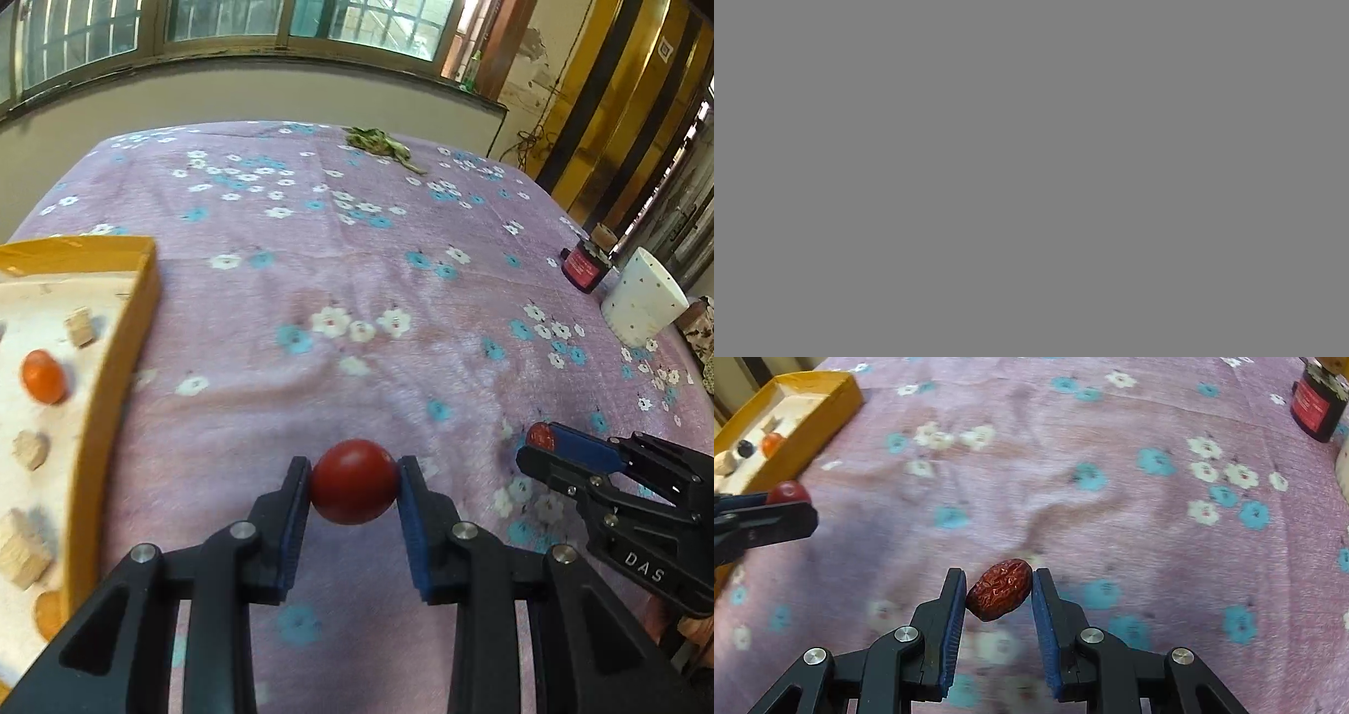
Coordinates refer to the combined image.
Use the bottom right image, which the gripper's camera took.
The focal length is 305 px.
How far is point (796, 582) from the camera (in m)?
0.182
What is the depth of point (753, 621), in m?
0.166
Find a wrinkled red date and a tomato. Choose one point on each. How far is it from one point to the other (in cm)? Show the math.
Wrinkled red date: pixel (1000, 589), depth ≈ 11.4 cm
Tomato: pixel (788, 492), depth ≈ 13.4 cm
Difference in the image plane ≈ 11.7 cm
Depth difference = 13.4 - 11.4 = 2.0 cm
Distance = √(difference in the image plane² + depth difference²) = √(11.7² + 2.0²) = 11.9 cm
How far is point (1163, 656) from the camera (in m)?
0.069
